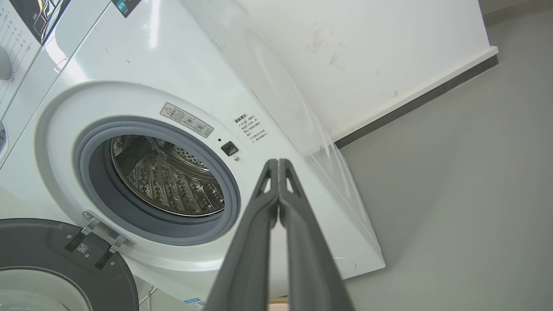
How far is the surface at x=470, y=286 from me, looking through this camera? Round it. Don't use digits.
Forty-one centimetres
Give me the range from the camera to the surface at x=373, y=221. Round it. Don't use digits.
Sixty-six centimetres
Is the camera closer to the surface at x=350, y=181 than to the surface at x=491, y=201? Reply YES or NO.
NO
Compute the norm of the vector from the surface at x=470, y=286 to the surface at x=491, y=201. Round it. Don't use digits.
Twenty-one centimetres
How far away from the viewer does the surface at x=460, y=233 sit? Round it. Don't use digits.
Forty-eight centimetres
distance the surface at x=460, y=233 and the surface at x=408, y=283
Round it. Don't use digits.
Seventeen centimetres
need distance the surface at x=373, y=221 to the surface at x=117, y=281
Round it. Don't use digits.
Seventy centimetres
